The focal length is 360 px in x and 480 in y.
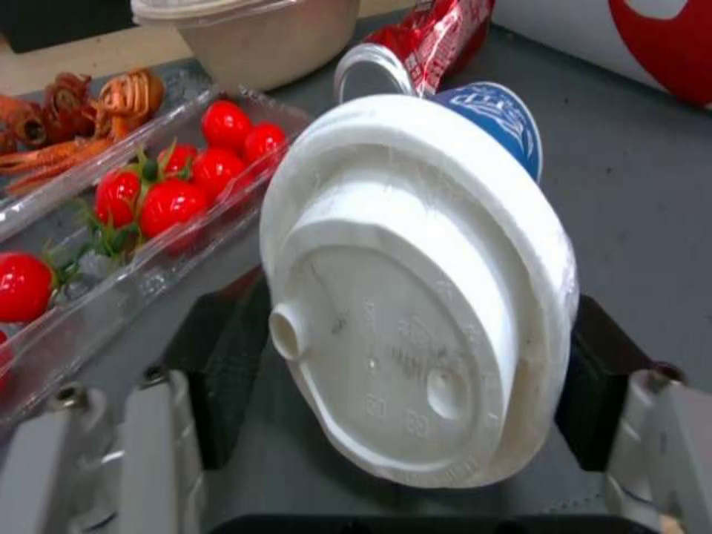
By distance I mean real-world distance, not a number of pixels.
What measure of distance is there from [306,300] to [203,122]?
175mm

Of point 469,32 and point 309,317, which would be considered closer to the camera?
point 309,317

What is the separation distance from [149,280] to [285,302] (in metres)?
0.113

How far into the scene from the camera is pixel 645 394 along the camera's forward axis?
0.267ft

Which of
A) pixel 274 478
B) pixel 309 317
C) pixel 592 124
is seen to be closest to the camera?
pixel 309 317

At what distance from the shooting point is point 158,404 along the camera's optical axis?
0.250ft

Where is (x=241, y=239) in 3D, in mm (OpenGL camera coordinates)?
(-65, 12, -203)

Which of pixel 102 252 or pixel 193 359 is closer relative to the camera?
pixel 193 359

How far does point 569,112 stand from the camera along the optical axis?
9.64 inches

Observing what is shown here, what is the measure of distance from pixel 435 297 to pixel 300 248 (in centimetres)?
3.4

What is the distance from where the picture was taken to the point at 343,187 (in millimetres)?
87

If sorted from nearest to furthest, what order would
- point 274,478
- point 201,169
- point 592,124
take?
point 274,478 → point 201,169 → point 592,124

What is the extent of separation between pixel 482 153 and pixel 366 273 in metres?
0.033

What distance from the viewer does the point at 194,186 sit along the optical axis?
7.24 inches

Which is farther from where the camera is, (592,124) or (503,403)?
(592,124)

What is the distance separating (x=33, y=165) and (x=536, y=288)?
324 millimetres

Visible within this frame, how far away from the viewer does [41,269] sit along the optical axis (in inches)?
6.65

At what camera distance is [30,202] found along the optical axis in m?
0.232

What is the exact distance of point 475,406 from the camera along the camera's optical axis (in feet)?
0.277

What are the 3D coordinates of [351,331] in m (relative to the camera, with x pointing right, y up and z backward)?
(-0.002, -0.012, -0.093)

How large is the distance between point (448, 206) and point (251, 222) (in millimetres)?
149

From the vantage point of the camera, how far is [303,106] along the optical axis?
0.294m

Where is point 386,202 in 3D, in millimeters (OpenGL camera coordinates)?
(7, 11, -81)
